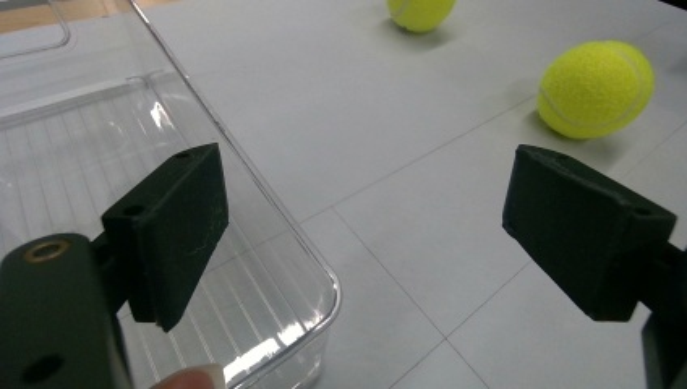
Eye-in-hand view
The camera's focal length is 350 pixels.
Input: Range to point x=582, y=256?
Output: 75 mm.
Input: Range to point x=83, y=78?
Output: 265 mm.
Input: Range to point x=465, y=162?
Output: 236 mm.
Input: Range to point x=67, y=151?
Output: 219 mm.
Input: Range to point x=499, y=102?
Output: 285 mm.
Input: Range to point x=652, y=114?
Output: 295 mm.
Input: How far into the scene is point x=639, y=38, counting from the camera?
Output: 388 mm.
